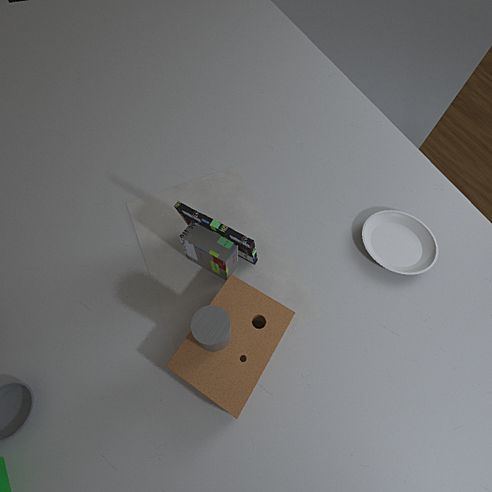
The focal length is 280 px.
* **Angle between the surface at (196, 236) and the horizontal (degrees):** 0
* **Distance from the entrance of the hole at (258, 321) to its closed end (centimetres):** 3.4
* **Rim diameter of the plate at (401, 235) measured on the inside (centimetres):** 12.4
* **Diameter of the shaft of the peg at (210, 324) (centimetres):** 4.8
